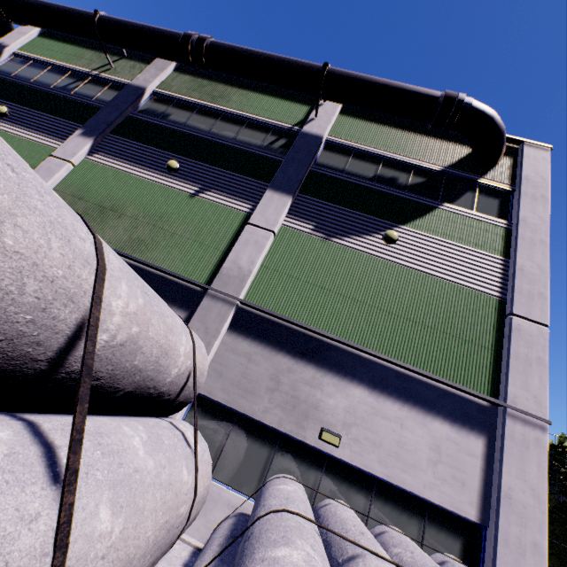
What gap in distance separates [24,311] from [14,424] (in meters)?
0.91

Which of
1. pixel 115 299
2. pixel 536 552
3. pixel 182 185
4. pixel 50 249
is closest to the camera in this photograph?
pixel 50 249

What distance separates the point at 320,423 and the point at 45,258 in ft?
21.1

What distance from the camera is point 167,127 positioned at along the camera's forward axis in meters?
11.4

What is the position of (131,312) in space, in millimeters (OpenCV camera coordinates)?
(-1714, 325, 3197)

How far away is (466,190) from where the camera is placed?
10.1 m

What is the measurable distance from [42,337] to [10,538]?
3.97ft

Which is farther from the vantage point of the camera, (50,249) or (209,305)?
(209,305)

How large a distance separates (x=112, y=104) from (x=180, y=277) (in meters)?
8.96

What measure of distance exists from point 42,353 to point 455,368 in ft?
27.2

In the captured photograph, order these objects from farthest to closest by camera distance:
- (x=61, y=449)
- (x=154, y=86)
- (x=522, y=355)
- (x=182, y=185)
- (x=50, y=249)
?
1. (x=154, y=86)
2. (x=182, y=185)
3. (x=522, y=355)
4. (x=61, y=449)
5. (x=50, y=249)

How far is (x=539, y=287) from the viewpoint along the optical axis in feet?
26.5

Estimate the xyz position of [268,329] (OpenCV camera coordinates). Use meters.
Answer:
(-0.40, 1.25, 7.76)

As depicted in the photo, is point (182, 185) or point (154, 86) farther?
point (154, 86)

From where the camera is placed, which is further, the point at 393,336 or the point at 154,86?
the point at 154,86

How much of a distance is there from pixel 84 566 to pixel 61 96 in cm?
1656

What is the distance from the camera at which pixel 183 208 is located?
9.58 m

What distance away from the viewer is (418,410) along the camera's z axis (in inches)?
271

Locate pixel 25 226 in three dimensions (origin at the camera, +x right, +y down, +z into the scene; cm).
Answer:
(-172, -38, 188)

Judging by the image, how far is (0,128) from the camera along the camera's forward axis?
37.1ft

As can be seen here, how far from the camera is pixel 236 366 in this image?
7324 millimetres

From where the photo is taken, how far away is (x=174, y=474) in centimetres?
377

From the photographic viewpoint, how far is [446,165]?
10.5 m
